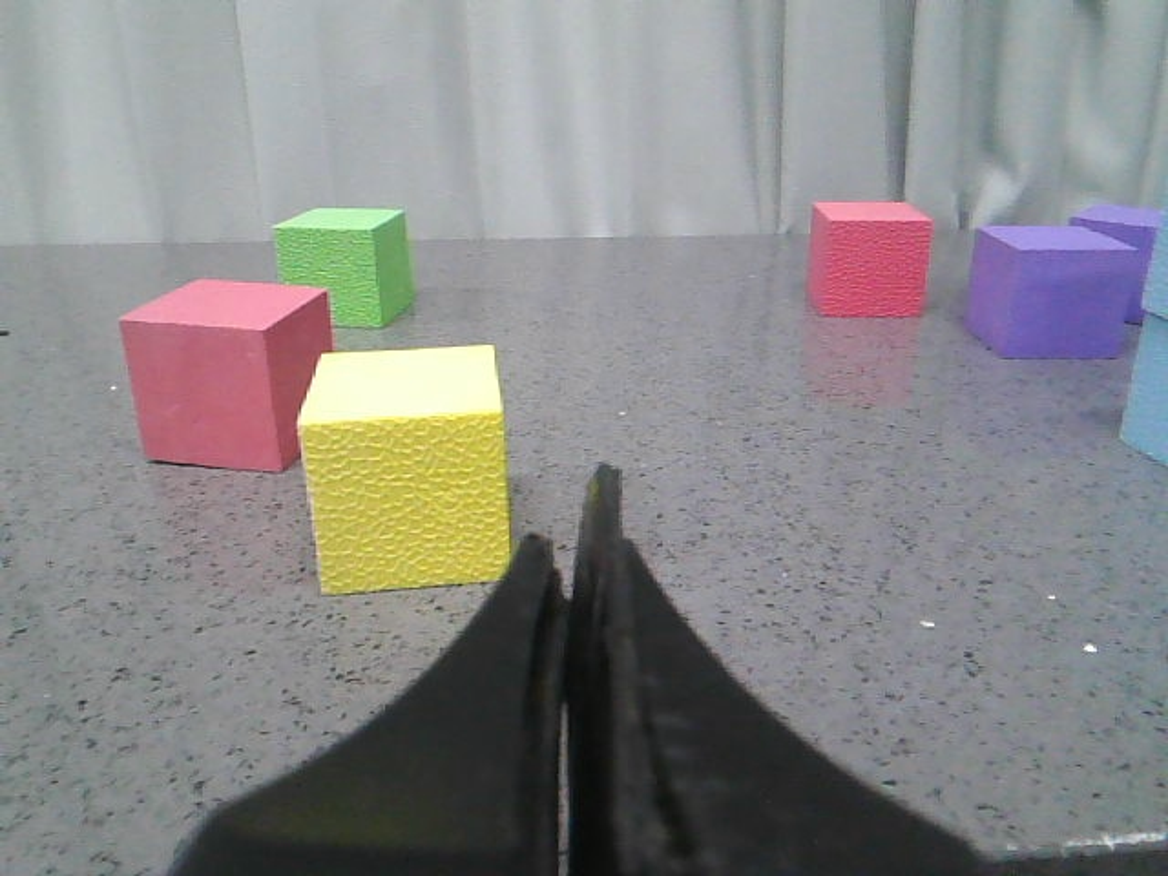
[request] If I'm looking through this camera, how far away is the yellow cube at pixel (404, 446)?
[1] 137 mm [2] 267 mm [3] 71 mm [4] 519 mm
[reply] 2
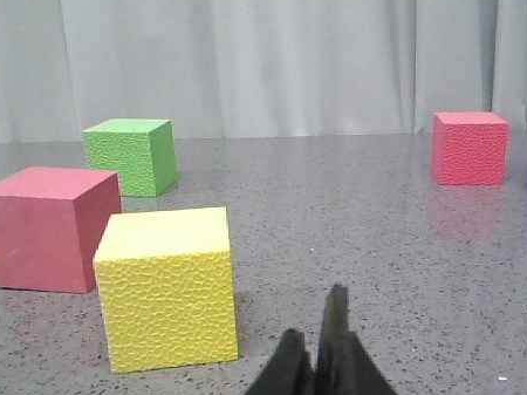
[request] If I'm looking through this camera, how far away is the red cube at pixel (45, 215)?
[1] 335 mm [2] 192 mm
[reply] 1
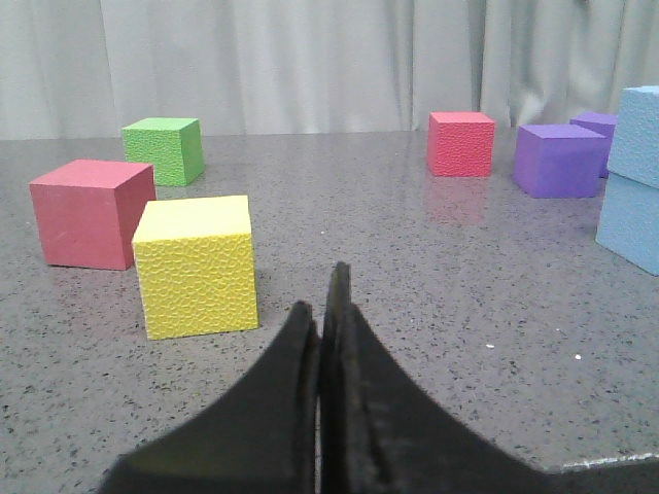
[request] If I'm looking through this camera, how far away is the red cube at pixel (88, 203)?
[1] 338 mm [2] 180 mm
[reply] 1
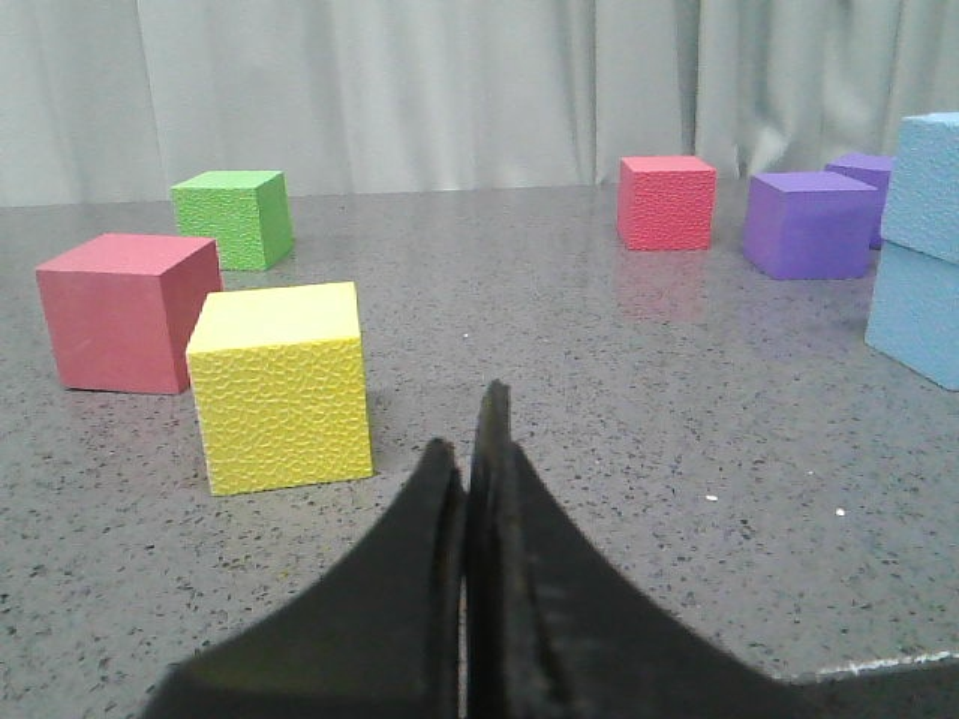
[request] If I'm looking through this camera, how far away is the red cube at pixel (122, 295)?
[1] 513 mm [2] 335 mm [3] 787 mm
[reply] 2
